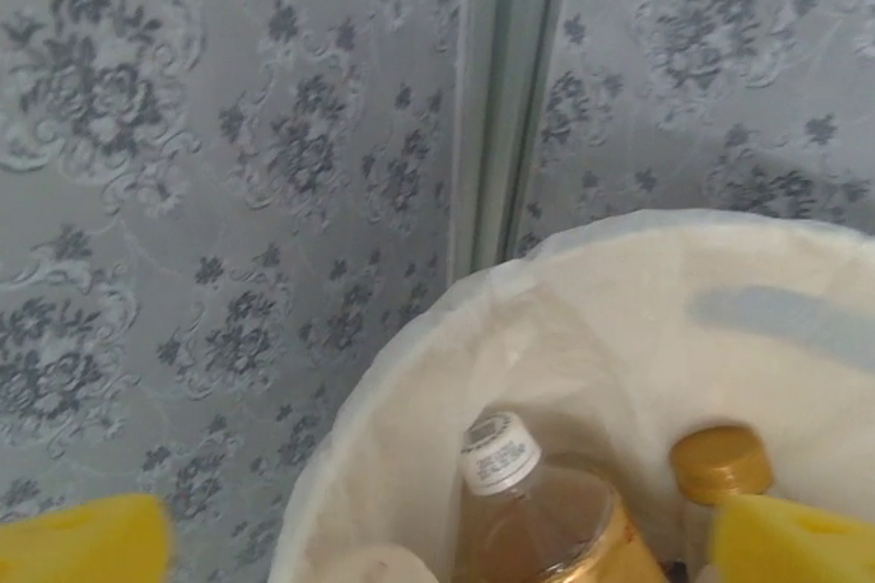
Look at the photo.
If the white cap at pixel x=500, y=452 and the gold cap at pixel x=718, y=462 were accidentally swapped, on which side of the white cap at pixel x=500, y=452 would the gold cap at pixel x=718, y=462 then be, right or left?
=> Left
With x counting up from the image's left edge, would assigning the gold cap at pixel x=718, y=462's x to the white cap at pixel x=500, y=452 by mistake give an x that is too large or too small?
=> Too large
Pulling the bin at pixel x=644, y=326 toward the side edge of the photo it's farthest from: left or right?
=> Left
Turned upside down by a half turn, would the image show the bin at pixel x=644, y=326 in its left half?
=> Yes
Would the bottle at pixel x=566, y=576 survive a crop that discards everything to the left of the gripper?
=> Yes
